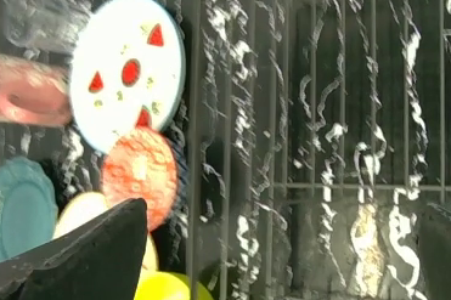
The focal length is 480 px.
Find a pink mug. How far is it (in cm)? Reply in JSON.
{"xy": [12, 90], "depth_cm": 58.9}
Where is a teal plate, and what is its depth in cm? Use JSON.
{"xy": [17, 205], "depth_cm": 72.9}
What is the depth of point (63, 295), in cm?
9.5
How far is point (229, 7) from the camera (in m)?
0.546
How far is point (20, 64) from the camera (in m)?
0.615
